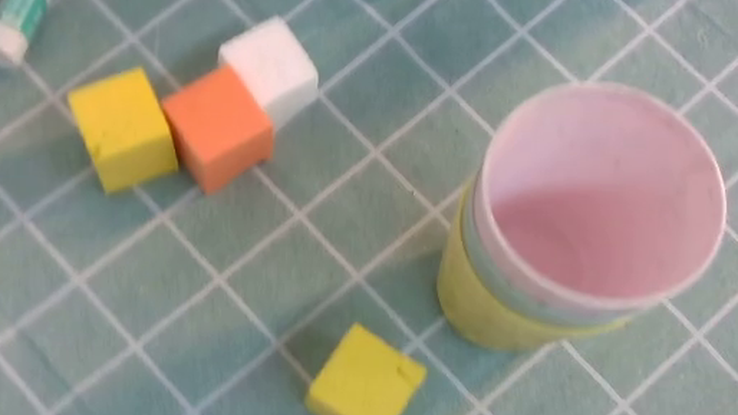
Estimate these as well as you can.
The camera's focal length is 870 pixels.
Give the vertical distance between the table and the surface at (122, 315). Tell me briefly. The surface at (122, 315) is 0.0 cm above the table.
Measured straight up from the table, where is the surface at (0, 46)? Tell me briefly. Relative to the table, the height of the surface at (0, 46) is 1.6 cm.
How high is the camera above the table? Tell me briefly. The lens's height over the table is 36.9 cm.
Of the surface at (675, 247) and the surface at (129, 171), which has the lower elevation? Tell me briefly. Of the surface at (675, 247) and the surface at (129, 171), the surface at (129, 171) is lower.
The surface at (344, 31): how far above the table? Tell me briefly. Relative to the table, the height of the surface at (344, 31) is 0.0 cm.
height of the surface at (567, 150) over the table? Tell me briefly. Measured up from the table, the surface at (567, 150) is at 8.4 cm.
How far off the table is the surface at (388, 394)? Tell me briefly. Relative to the table, the height of the surface at (388, 394) is 3.5 cm.
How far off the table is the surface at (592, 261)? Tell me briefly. Relative to the table, the height of the surface at (592, 261) is 3.4 cm.
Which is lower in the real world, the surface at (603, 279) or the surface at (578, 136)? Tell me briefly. Of the surface at (603, 279) and the surface at (578, 136), the surface at (603, 279) is lower.
